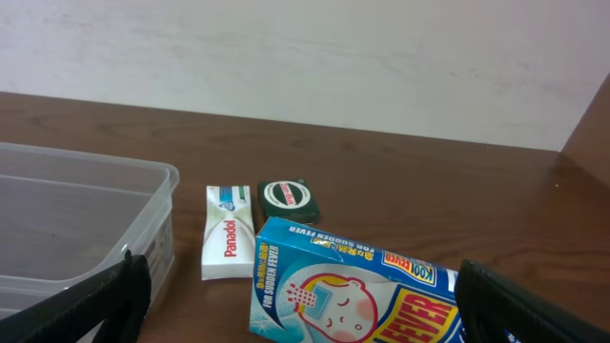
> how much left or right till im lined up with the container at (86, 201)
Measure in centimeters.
Left 20.7cm
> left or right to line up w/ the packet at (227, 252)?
Left
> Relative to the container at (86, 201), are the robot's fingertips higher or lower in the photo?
Lower
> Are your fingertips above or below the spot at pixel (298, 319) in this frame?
Above
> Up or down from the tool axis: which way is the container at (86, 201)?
Down
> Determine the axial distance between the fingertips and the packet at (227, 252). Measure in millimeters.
About 154mm
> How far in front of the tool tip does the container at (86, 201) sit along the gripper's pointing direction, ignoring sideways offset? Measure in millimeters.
About 179mm
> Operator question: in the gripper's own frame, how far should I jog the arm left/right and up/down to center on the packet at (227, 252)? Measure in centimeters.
Left 6.9cm, then down 11.4cm
